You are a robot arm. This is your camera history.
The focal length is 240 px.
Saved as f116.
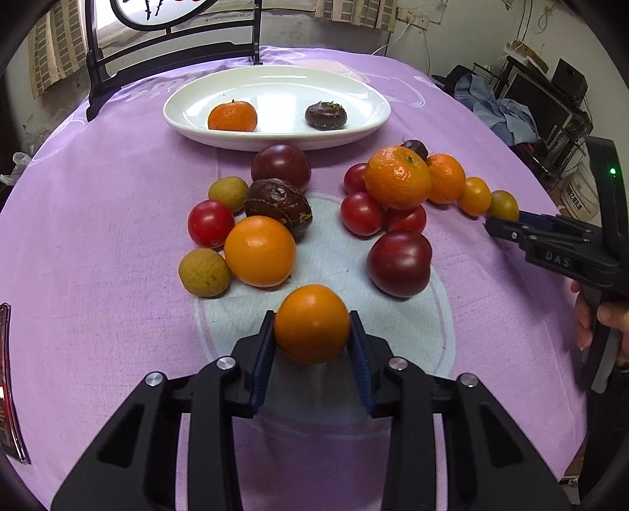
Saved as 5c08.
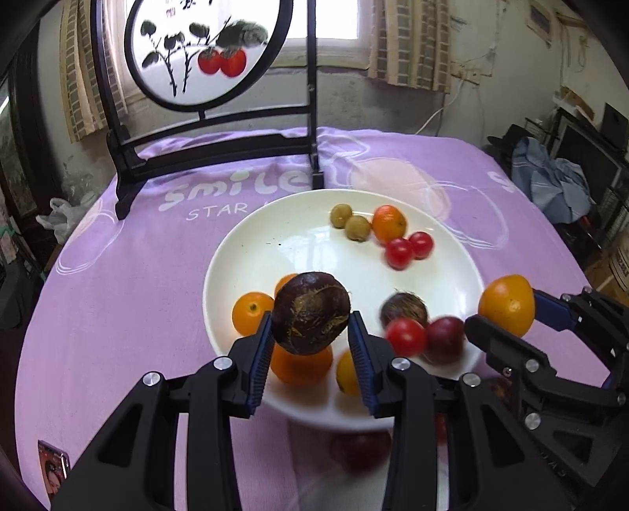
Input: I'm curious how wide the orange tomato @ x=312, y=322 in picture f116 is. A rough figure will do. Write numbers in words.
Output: three centimetres
